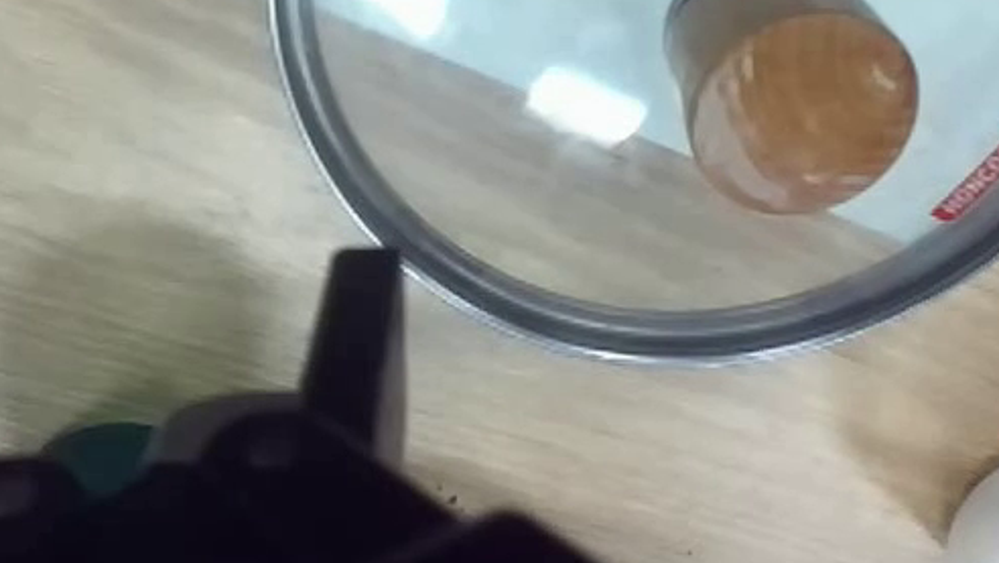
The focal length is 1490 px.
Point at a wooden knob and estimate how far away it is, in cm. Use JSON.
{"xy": [798, 82], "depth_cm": 22.8}
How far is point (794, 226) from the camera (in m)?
0.394
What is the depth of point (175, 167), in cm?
36.6
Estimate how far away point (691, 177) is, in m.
0.384
